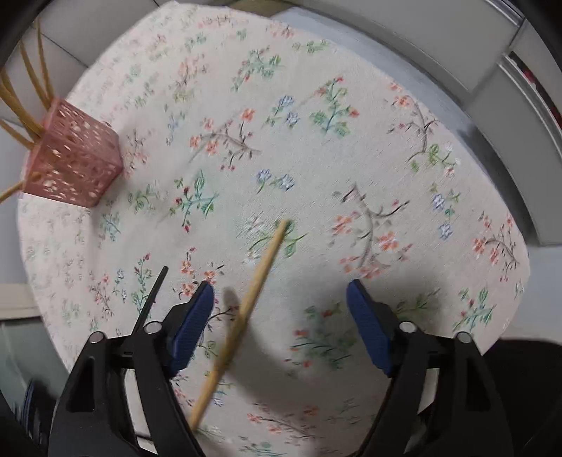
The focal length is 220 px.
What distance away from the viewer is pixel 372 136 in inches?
4.81

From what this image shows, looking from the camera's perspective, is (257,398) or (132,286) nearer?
(257,398)

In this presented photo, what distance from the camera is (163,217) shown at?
14.9cm

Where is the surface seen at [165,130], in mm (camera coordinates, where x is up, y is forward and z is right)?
(89, 160, -104)

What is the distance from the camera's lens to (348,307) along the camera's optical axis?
4.27 inches

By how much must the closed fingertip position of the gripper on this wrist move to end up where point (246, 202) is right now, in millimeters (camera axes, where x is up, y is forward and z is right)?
(54, 6, -23)

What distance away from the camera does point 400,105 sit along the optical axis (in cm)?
11.9

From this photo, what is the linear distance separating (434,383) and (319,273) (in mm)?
122

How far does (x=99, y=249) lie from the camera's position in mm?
166

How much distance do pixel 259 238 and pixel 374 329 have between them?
0.273 ft

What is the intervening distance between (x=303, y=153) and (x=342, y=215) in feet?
0.15

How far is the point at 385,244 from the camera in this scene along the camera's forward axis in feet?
0.38

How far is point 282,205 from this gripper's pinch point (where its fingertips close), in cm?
5.1

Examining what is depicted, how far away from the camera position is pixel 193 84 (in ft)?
0.53

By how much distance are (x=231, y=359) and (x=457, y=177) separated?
0.641 ft

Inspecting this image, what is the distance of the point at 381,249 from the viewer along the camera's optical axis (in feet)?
0.38

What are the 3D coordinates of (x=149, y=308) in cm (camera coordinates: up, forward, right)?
(-6.4, 14.4, -10.7)

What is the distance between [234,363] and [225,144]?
0.15 metres

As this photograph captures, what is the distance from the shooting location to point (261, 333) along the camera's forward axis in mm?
124

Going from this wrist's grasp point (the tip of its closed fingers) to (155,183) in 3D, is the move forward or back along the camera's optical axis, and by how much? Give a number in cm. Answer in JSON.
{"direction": "forward", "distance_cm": 2.5}

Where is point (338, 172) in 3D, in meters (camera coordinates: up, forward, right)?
(0.034, 0.125, 0.034)

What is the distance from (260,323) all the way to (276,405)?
67 millimetres

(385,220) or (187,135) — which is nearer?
(385,220)

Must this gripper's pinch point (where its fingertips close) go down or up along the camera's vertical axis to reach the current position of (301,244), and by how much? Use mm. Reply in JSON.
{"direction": "up", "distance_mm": 28}

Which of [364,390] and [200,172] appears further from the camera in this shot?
[200,172]
